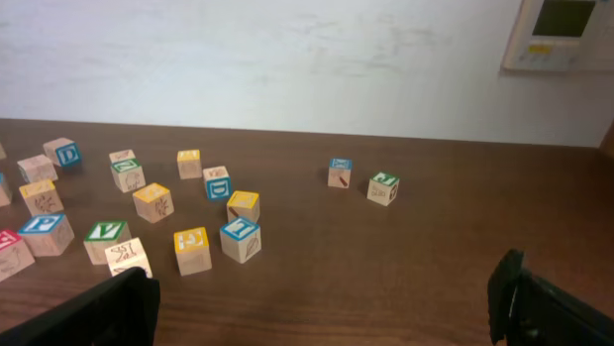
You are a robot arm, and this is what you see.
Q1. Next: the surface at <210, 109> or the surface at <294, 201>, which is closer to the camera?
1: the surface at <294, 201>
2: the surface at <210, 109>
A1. 1: the surface at <294, 201>

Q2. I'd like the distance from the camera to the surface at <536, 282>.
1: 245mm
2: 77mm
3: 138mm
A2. 2: 77mm

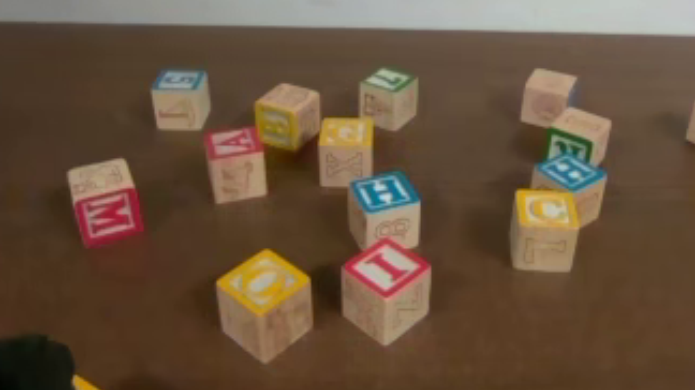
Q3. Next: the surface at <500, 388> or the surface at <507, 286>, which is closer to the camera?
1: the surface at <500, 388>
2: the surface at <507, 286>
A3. 1: the surface at <500, 388>

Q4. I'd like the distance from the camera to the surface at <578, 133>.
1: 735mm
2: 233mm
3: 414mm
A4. 3: 414mm

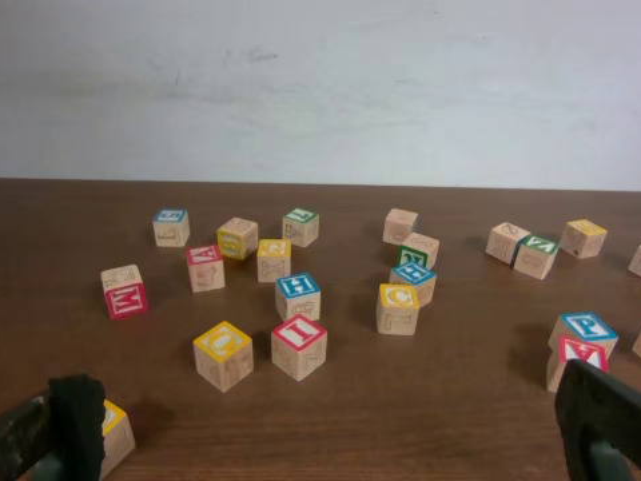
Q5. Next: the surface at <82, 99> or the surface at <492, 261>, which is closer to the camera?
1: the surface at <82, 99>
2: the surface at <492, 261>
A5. 2: the surface at <492, 261>

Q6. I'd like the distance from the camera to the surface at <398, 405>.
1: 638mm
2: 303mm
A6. 2: 303mm

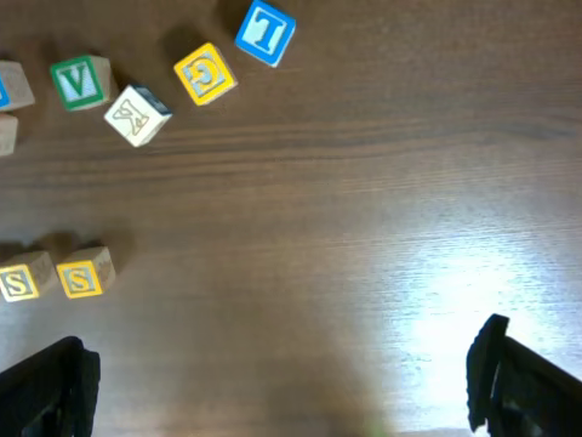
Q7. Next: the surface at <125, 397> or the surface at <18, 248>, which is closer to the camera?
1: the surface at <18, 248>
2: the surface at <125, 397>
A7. 1: the surface at <18, 248>

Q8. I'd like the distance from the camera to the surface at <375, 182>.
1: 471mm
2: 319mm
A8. 2: 319mm

